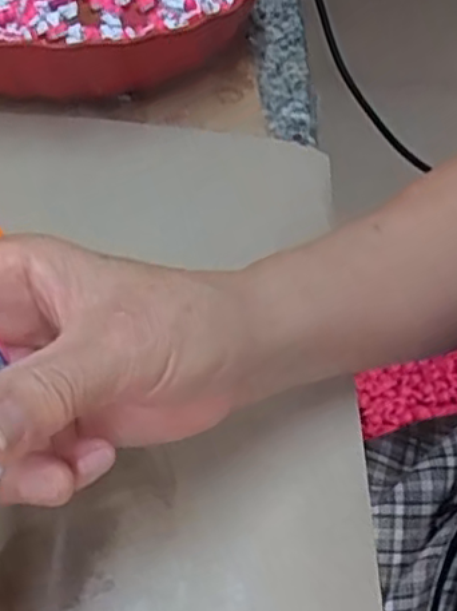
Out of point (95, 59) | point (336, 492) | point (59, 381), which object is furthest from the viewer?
point (95, 59)

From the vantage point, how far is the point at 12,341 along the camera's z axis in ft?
0.775

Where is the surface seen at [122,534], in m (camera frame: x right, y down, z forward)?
(-0.039, 0.083, 0.269)

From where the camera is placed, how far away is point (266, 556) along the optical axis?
0.877 feet

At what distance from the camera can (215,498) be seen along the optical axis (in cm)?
28.1

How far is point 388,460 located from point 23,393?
25.3cm

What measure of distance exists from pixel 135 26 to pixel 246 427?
0.294 m

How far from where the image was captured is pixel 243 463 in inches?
11.48

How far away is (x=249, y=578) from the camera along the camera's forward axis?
26.2 cm

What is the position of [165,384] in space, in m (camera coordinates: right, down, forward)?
(-0.019, 0.024, 0.223)

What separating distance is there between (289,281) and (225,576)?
0.351 ft

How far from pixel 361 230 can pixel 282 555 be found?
0.446ft

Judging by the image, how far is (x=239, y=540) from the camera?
0.887 ft

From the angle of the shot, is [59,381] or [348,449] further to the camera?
[348,449]

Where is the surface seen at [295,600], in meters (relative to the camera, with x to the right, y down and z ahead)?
(0.023, 0.103, 0.257)

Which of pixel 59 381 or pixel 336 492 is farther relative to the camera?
pixel 336 492

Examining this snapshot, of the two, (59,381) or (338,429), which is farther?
(338,429)

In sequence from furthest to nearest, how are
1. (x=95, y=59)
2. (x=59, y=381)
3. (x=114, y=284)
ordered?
(x=95, y=59) → (x=114, y=284) → (x=59, y=381)

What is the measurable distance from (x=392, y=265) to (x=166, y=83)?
0.200 m

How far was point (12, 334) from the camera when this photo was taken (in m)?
0.235

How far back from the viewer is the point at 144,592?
25.5 cm

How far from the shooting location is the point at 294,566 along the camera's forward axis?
0.265 meters

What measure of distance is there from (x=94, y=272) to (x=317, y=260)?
0.315 feet
